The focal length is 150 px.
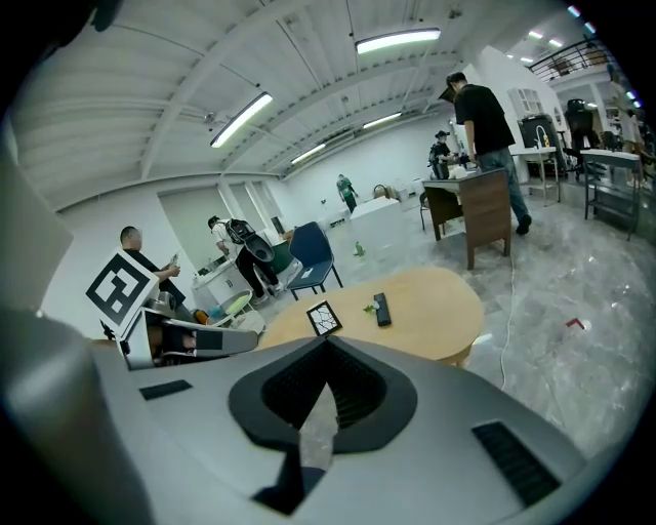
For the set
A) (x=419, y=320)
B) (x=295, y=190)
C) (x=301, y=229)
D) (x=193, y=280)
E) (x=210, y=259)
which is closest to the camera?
(x=419, y=320)

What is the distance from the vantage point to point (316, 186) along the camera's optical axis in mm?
5177

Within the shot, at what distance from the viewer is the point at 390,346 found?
444mm

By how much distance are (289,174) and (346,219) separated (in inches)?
100.56

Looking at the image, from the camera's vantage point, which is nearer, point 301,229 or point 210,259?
point 301,229

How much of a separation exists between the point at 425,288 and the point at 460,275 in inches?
33.26

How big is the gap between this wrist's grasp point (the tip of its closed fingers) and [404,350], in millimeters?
449

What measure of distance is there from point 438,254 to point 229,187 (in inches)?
175.04

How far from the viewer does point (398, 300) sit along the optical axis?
0.604 meters

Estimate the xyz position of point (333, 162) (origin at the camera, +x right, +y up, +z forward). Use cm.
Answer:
(25.7, 336.9, 471.6)

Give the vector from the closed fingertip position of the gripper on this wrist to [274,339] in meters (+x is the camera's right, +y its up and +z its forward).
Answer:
(-0.257, -0.347, 0.608)

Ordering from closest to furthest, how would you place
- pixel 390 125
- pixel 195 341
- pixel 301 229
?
pixel 195 341, pixel 301 229, pixel 390 125

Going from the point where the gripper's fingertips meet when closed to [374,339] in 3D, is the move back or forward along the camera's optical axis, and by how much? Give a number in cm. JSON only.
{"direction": "forward", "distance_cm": 38.5}

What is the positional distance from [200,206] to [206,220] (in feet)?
1.159

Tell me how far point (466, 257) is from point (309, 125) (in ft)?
13.717

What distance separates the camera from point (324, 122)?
3.160 m

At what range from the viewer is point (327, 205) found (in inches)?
210.38

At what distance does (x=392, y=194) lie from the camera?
15.518ft

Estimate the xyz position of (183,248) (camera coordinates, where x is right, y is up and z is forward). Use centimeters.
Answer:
(-254.5, 23.0, 217.9)

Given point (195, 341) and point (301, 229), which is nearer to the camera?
point (195, 341)

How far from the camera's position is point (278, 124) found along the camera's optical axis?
2280 millimetres

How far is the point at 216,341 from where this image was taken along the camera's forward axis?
0.413 ft

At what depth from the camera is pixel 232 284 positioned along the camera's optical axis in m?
2.271

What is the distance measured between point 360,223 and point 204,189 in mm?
3523

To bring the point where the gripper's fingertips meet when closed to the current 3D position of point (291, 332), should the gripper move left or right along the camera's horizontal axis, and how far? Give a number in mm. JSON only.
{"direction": "left", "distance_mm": 164}

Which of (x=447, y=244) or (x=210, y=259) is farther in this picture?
(x=210, y=259)

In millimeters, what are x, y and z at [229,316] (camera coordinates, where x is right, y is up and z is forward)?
(-889, -504, 1236)
